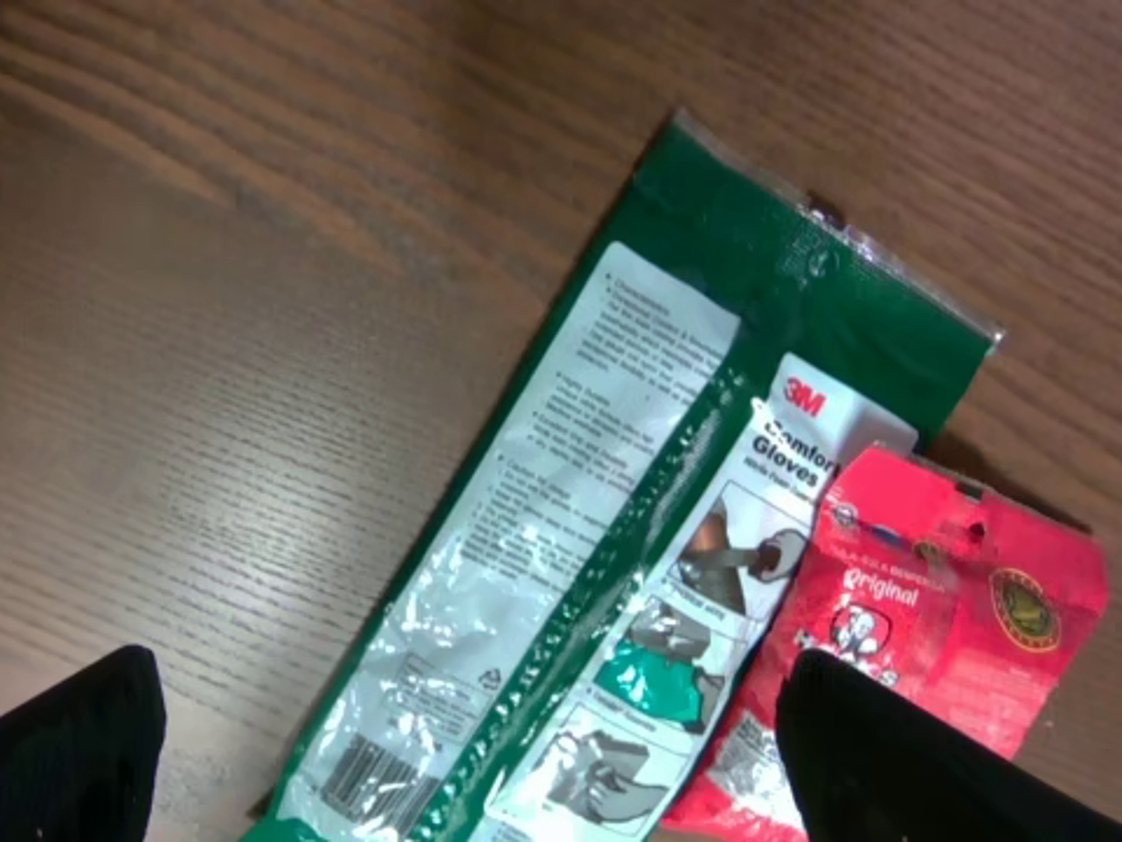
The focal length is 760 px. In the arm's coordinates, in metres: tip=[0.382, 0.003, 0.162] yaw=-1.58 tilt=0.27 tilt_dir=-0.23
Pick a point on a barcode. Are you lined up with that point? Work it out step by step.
Barcode: at (375, 791)
Spot straight below the gripper: (434, 425)
Offset right in the picture ≈ -0.023 m
Offset up in the picture ≈ -0.136 m
Picture right, in the arm's axes = (cos(yaw), sin(yaw)) = (cos(-1.58), sin(-1.58)) = (-0.009, -1.000)
Picture up, in the arm's axes = (-sin(yaw), cos(yaw)) = (1.000, -0.009)
Move = offset right × picture right + offset up × picture up = -0.023 × (-0.009, -1.000) + (-0.136) × (1.000, -0.009) = (-0.136, 0.024) m
Target = tip + move = (0.382, 0.003) + (-0.136, 0.024) = (0.246, 0.027) m
Length of the move = √((-0.136)² + 0.024²) = 0.138 m
Lined up (within 0.02 m)? 0.138 ≥ 0.02, so no
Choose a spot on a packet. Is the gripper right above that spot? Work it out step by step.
Packet: at (744, 352)
Spot straight below the gripper: (434, 425)
Offset right in the picture ≈ 0.102 m
Offset up in the picture ≈ 0.027 m
Picture right, in the arm's axes = (cos(yaw), sin(yaw)) = (cos(-1.58), sin(-1.58)) = (-0.009, -1.000)
Picture up, in the arm's axes = (-sin(yaw), cos(yaw)) = (1.000, -0.009)
Move = offset right × picture right + offset up × picture up = 0.102 × (-0.009, -1.000) + 0.027 × (1.000, -0.009) = (0.026, -0.102) m
Target = tip + move = (0.382, 0.003) + (0.026, -0.102) = (0.408, -0.099) m
Length of the move = √(0.026² + (-0.102)²) = 0.105 m
Lined up (within 0.02 m)? 0.105 ≥ 0.02, so no
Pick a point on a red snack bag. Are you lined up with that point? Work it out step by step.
Red snack bag: at (952, 588)
Spot straight below the gripper: (434, 425)
Offset right in the picture ≈ 0.171 m
Offset up in the picture ≈ -0.049 m
Picture right, in the arm's axes = (cos(yaw), sin(yaw)) = (cos(-1.58), sin(-1.58)) = (-0.009, -1.000)
Picture up, in the arm's axes = (-sin(yaw), cos(yaw)) = (1.000, -0.009)
Move = offset right × picture right + offset up × picture up = 0.171 × (-0.009, -1.000) + (-0.049) × (1.000, -0.009) = (-0.051, -0.171) m
Target = tip + move = (0.382, 0.003) + (-0.051, -0.171) = (0.331, -0.168) m
Length of the move = √((-0.051)² + (-0.171)²) = 0.178 m
Lined up (within 0.02 m)? 0.178 ≥ 0.02, so no
